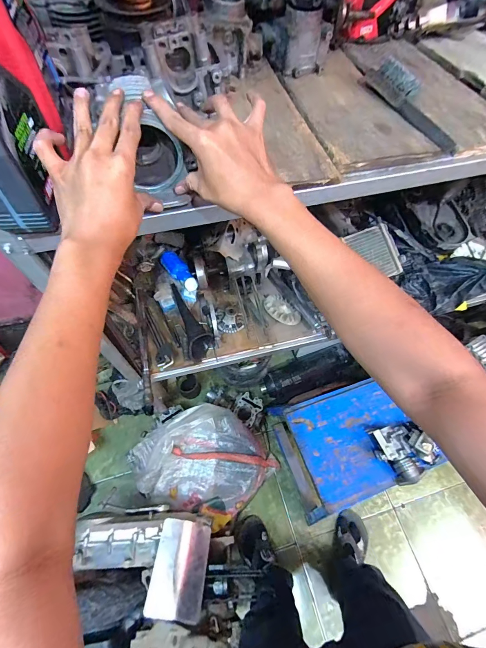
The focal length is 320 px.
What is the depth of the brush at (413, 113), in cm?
54.3
